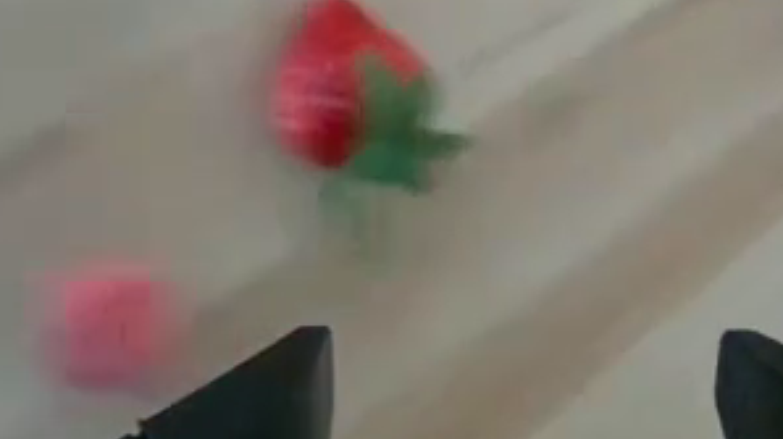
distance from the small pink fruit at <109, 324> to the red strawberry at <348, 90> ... 74 millimeters.
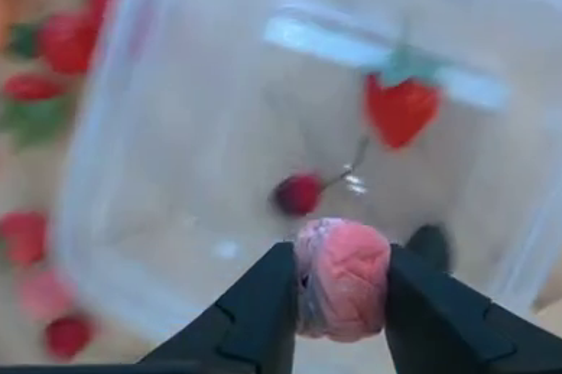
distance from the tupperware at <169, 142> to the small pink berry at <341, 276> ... 193 millimeters.
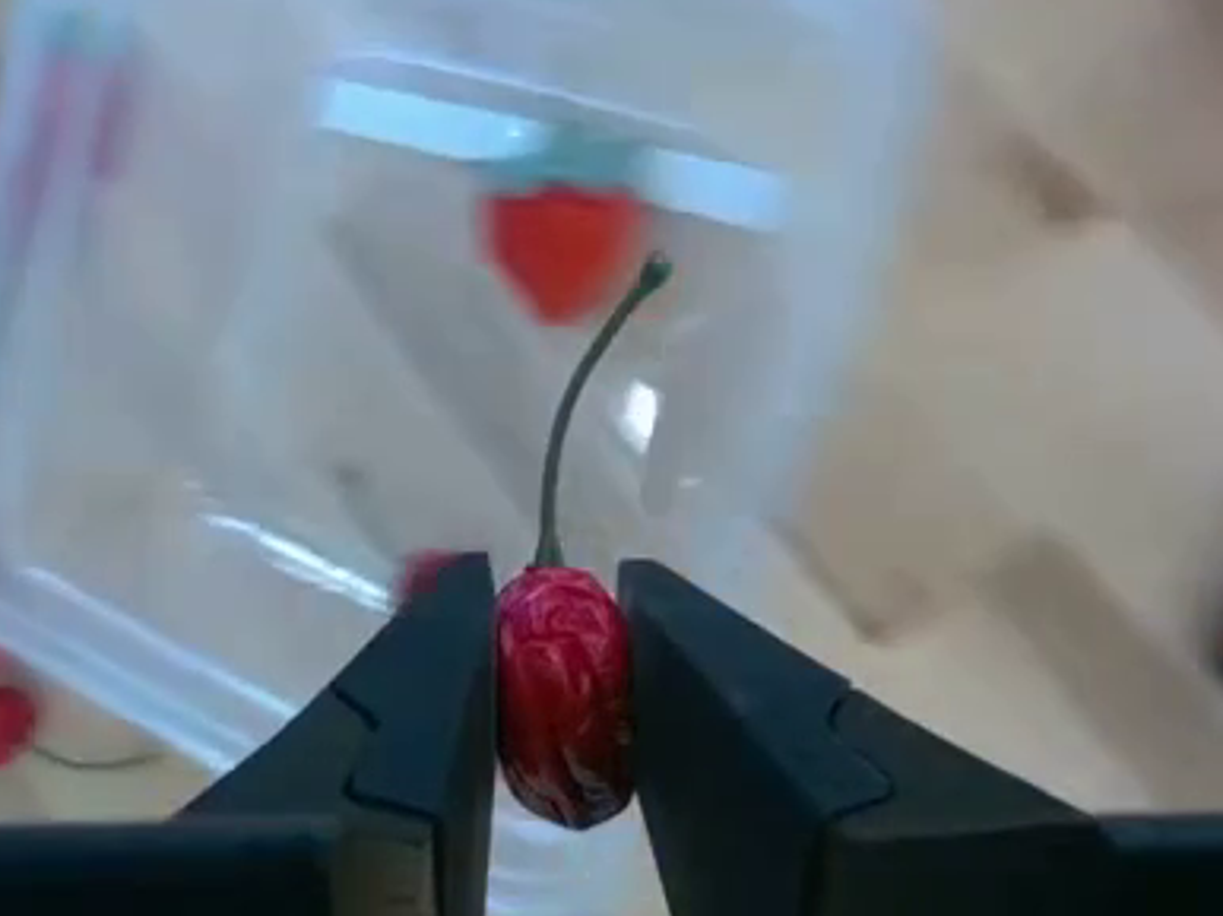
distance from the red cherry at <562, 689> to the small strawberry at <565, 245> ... 145 millimeters.
